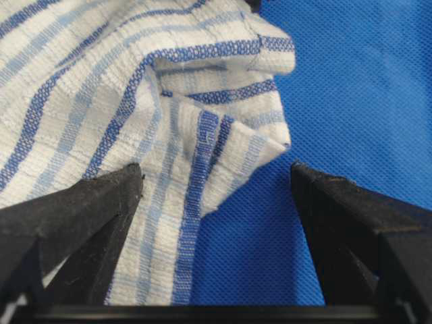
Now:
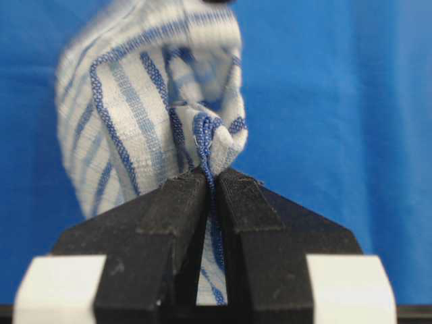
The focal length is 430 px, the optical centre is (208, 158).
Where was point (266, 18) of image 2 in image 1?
out of view
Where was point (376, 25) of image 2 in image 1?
out of view
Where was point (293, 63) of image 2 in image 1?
out of view
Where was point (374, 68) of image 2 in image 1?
out of view
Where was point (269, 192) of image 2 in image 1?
on the gripper
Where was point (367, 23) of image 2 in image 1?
out of view
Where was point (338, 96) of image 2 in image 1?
out of view
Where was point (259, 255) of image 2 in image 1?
on the gripper
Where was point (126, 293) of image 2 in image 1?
on the gripper
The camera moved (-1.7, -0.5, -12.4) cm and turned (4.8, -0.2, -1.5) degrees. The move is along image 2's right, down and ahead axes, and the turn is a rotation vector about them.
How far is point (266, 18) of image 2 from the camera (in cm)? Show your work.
In image 1: out of view, so can't triangulate
Estimated depth ≈ 31.9 cm
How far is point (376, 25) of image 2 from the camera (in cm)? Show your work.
In image 1: out of view, so can't triangulate
Estimated depth ≈ 31.4 cm
